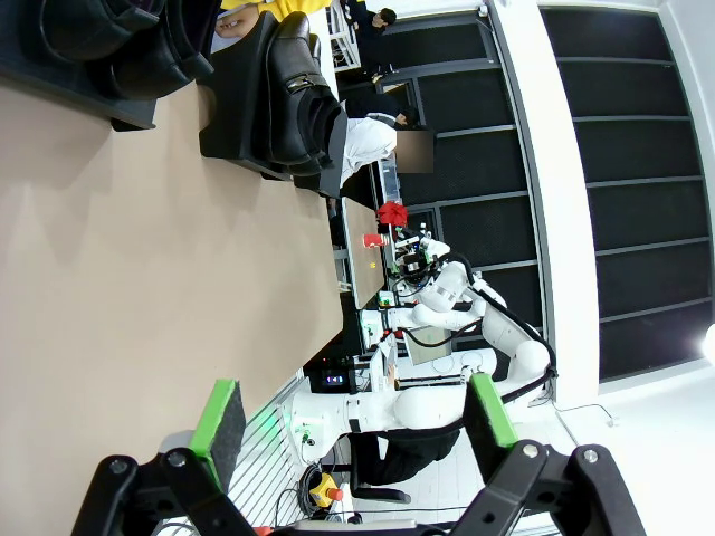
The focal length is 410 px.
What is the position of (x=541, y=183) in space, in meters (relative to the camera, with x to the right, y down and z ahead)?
(2.188, -1.072, 4.374)

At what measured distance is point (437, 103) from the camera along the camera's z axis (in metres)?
4.937

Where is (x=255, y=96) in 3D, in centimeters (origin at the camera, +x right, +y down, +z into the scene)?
(-14.6, -25.7, 53.6)

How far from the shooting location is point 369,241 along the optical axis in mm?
2636

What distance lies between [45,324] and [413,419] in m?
0.866

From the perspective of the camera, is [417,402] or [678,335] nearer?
[417,402]

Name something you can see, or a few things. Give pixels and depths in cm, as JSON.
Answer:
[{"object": "black shoes", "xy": [284, 96], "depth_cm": 54.3}]

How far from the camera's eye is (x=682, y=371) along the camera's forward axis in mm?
4041

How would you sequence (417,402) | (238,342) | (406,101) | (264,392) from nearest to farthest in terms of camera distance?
(238,342)
(264,392)
(417,402)
(406,101)

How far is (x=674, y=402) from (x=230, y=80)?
17.776 feet

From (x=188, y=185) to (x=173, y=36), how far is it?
0.948 feet

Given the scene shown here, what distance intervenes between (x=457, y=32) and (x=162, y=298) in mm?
5614

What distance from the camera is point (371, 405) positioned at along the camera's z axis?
1018 millimetres

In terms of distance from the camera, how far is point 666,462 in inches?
112.50

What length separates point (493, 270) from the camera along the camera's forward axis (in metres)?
4.960

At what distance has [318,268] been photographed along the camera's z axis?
1.073 meters

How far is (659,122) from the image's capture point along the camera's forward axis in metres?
3.858

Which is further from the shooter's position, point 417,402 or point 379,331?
point 379,331
